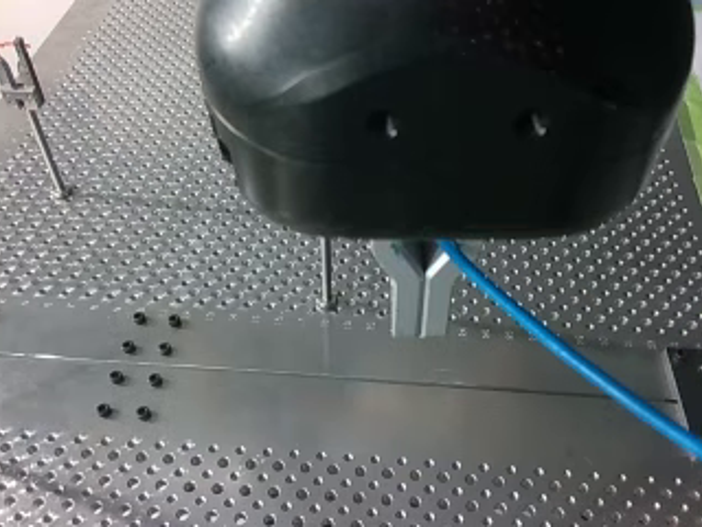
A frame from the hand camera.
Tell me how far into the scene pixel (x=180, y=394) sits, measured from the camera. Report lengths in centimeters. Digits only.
52.8
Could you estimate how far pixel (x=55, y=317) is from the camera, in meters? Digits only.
0.582
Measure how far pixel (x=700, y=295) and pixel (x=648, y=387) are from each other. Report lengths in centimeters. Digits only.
12.6
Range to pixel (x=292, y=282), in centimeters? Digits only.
61.3
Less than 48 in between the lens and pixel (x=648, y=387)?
Yes
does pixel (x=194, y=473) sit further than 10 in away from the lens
Yes
